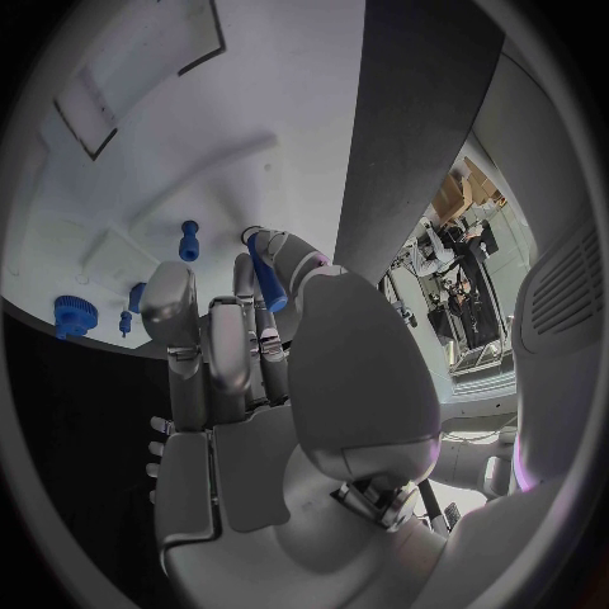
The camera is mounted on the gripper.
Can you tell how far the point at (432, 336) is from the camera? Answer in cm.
255.4 centimetres
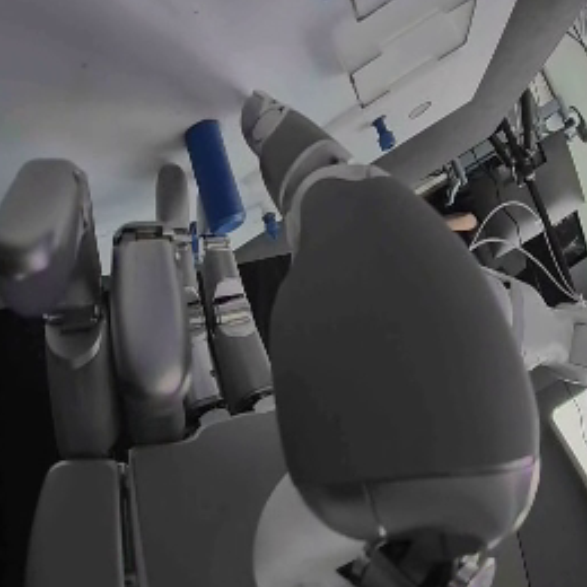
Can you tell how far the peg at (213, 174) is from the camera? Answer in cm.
11.3 centimetres
